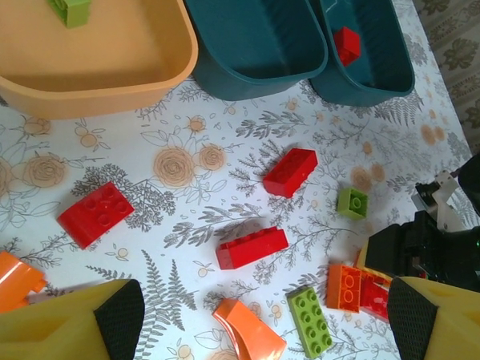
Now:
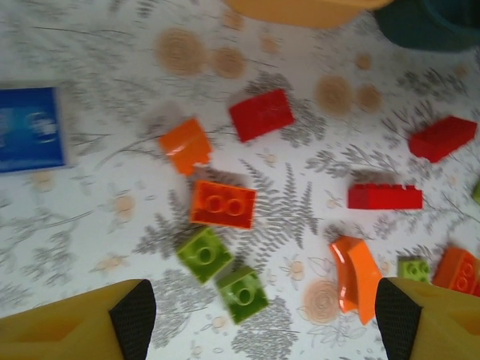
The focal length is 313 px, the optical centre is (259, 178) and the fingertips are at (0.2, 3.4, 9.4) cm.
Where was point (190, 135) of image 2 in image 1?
[5, 270]
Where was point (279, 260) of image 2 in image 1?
[162, 353]
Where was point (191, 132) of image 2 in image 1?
[6, 266]
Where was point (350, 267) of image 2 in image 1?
[234, 331]
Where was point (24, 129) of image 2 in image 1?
out of view
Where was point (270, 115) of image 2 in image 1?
[104, 212]
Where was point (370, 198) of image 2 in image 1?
[235, 255]
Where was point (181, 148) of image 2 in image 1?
out of view
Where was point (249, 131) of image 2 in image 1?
[87, 234]
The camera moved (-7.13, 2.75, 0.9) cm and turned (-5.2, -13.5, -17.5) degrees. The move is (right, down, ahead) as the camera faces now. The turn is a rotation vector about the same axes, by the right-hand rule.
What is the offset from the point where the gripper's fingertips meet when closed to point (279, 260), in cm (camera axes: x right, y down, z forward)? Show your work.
Same point in image 1: (162, 353)
Lens distortion: small
Without the rotation = (162, 353) rotated by (5.2, 13.5, 17.5) degrees = (201, 286)
Parallax in x = 201 - 279 = -78 px
Pixels from centre = 201 - 259 = -58 px
Depth = (focal length · move right - pixels from centre · move ahead) / parallax = (313 · (-7.13) - (-58) · 0.9) / (-78) = (-2231.69 - (-52.2)) / (-78) = -2179.49 / (-78) = 27.9 cm
Right of the camera = (x - centre x) · depth / focal length = (279 - 259) · 27.9 / 313 = 1.8 cm
Down from the camera = (y - centre y) · depth / focal length = (260 - 178) · 27.9 / 313 = 7.3 cm
From the fingertips = (right, down, depth) - fingertips = (1.8, 7.3, 27.9) - (0.2, 3.4, 9.4) = (1.6, 3.9, 18.5) cm
Between the fingers? no
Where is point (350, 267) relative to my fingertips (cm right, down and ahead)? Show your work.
Same point in image 1: (234, 331)
Lens distortion: small
Without the rotation = (234, 331) rotated by (5.2, 13.5, 17.5) degrees = (268, 294)
Parallax in x = 268 - 350 = -82 px
Pixels from centre = 268 - 259 = 9 px
Depth = (focal length · move right - pixels from centre · move ahead) / parallax = (313 · (-7.13) - 9 · 0.9) / (-82) = (-2231.69 - 8.1) / (-82) = -2239.79 / (-82) = 27.3 cm
Right of the camera = (x - centre x) · depth / focal length = (350 - 259) · 27.3 / 313 = 7.9 cm
Down from the camera = (y - centre y) · depth / focal length = (267 - 178) · 27.3 / 313 = 7.8 cm
From the fingertips = (right, down, depth) - fingertips = (7.9, 7.8, 27.3) - (0.2, 3.4, 9.4) = (7.7, 4.4, 17.9) cm
Between the fingers? no
